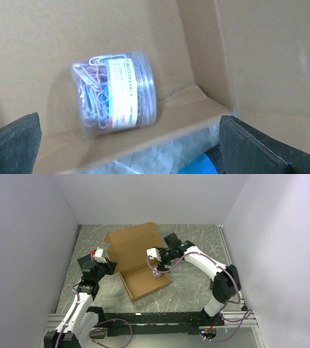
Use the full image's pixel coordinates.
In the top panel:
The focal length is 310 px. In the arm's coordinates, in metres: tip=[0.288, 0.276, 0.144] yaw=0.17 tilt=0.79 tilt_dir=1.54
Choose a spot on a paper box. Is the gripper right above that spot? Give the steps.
Paper box: at (48, 1)
Where the gripper would land: (114, 100)
Gap right in the picture: about -0.048 m
Gap up in the picture: about 0.075 m
Picture right, in the arm's axes = (cos(yaw), sin(yaw)) = (cos(0.17), sin(0.17)) = (0.986, 0.169)
Picture up, in the arm's axes = (-sin(yaw), cos(yaw)) = (-0.169, 0.986)
Move = gap right * picture right + gap up * picture up = -0.048 * (0.986, 0.169) + 0.075 * (-0.169, 0.986) = (-0.060, 0.066) m
New position = tip + move = (0.288, 0.276) + (-0.060, 0.066) = (0.228, 0.342) m
Length of the move = sqrt((-0.060)^2 + 0.066^2) = 0.089 m
Lined up (within 0.02 m)? 0.089 >= 0.02, so no
